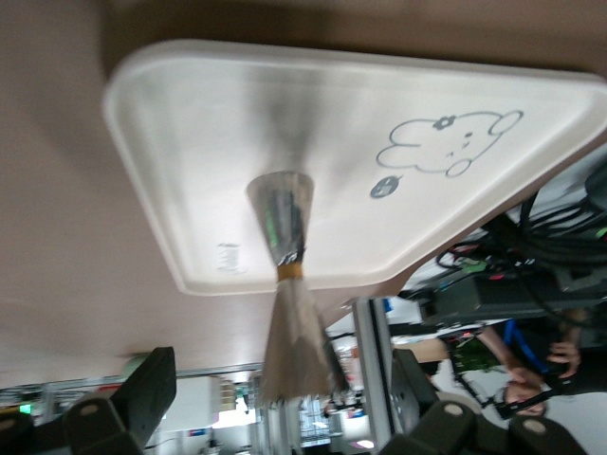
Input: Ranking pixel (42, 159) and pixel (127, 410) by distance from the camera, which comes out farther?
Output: pixel (42, 159)
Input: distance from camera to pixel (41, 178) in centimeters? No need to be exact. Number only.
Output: 19
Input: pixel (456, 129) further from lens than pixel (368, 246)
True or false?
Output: False.
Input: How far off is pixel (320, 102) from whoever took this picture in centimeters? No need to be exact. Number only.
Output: 16
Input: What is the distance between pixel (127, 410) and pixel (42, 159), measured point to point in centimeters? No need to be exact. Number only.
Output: 13
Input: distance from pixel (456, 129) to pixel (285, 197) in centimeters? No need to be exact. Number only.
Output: 10
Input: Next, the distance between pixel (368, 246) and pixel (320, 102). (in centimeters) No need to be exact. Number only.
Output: 20
